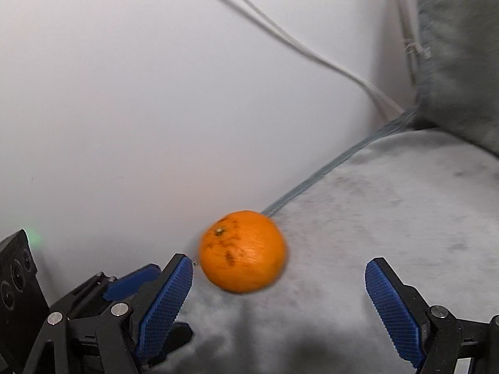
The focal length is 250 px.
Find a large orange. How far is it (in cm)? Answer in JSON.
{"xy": [241, 253], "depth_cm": 17.6}
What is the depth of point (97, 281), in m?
0.173
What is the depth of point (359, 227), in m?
0.202
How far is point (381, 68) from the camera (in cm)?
23.8
